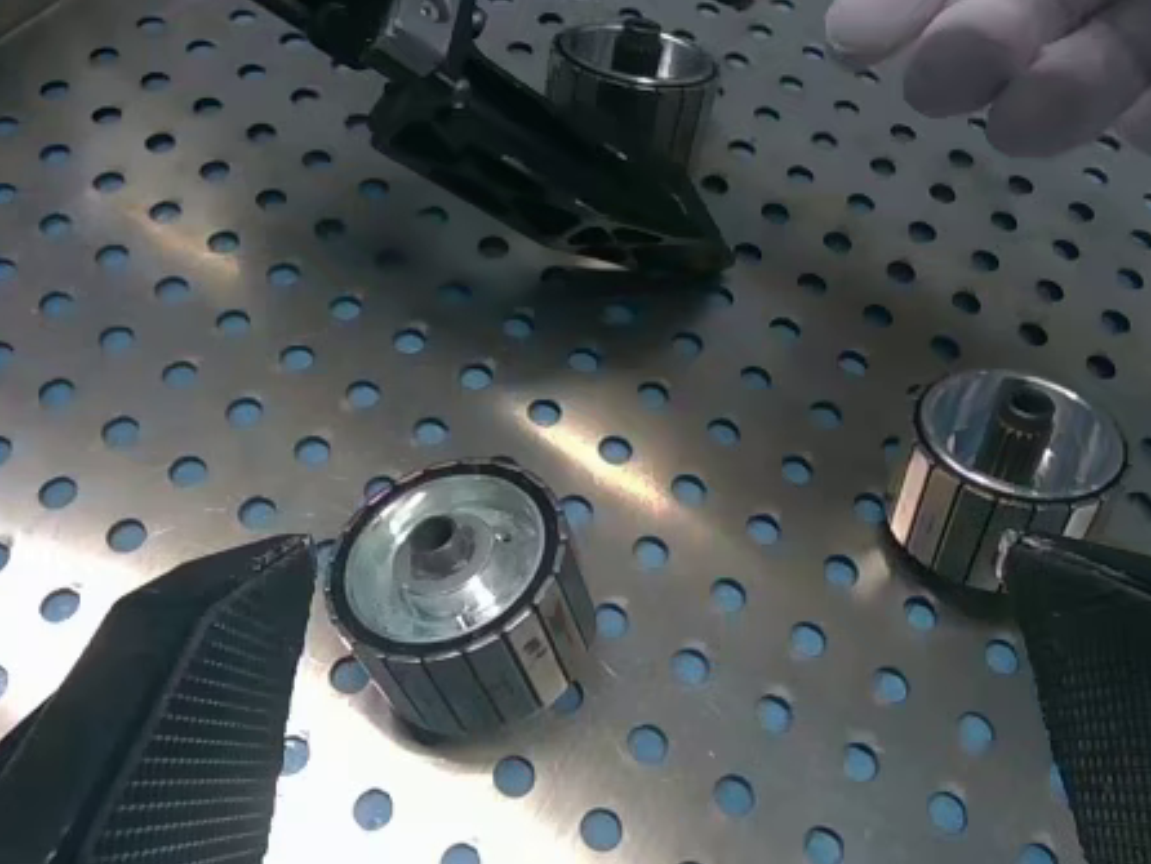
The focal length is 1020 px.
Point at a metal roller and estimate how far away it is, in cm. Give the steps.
Location: (455, 591)
Edge pixels: (413, 473), (504, 723)
Size in pixels = √((504 - 413)² + (723 - 473)²) = 266 px
True size ≈ 4.7 cm
Distance = focal length × true size / size in pixels = 1020 × 4.7 / 266 = 18.0 cm
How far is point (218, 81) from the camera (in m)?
0.28
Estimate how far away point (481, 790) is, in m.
0.18
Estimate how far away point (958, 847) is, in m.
0.18
